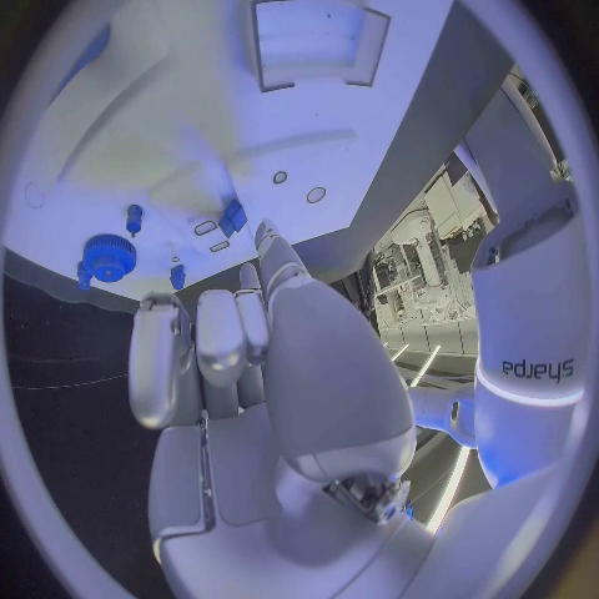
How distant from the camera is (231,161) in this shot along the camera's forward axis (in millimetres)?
109

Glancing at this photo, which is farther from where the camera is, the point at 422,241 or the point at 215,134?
the point at 422,241

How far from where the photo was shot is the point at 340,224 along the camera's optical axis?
10.41 inches

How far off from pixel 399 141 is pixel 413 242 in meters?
2.801

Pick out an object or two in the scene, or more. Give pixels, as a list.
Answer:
- gear (109,258)

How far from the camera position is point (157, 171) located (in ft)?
0.285

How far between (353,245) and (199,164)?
354mm

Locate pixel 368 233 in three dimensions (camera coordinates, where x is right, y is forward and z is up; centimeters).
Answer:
(16.9, 34.9, 11.8)

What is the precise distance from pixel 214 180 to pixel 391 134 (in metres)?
0.174

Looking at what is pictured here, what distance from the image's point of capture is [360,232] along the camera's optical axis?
1.071 feet

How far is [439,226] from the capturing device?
178.5 cm

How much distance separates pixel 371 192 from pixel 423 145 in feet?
0.302

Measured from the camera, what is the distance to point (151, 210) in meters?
0.110

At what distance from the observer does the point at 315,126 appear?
0.352 ft

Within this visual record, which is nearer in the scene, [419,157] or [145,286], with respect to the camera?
[419,157]

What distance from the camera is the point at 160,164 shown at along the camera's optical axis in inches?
3.29

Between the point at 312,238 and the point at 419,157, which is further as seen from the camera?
the point at 312,238

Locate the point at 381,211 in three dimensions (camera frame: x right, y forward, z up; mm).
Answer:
(160, 270, 129)
